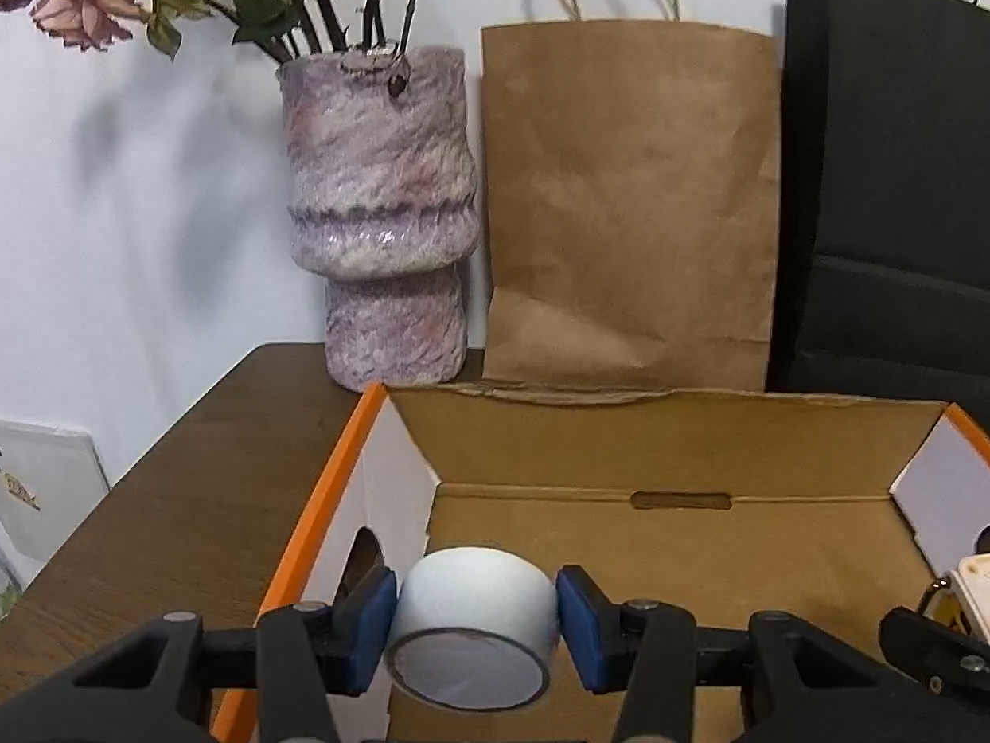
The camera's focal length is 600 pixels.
If you faced the camera, which of your ears, left or right, would be farther from the black paper bag at (943, 137)? right
If this photo were turned upside down, which would then appear higher in it: the purple vase at (382, 205) or the white tape roll at (474, 623)? the white tape roll
Would the cardboard box at (726, 507) mostly fit inside a crop of the image's left half? no
